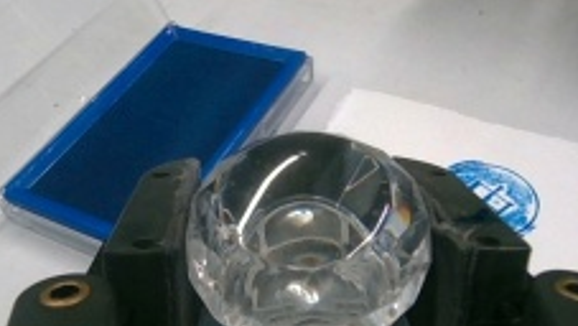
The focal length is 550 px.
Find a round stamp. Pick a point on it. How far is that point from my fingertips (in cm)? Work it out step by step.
Where the fingertips would meet: at (289, 218), depth: about 10.8 cm
Round stamp: at (500, 184), depth: about 22.7 cm
Ahead = object depth - fingertip depth = 22.7 - 10.8 = 11.9 cm
Right of the fingertips: about 9.2 cm
Down from the fingertips: about -1.9 cm
Total distance = sqrt(ahead^2 + right^2 + down^2) = sqrt(11.9^2 + 9.2^2 + (-1.9)^2) = 15.2 cm
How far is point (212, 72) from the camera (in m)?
0.272
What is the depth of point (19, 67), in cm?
30.9
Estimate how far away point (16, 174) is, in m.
0.241
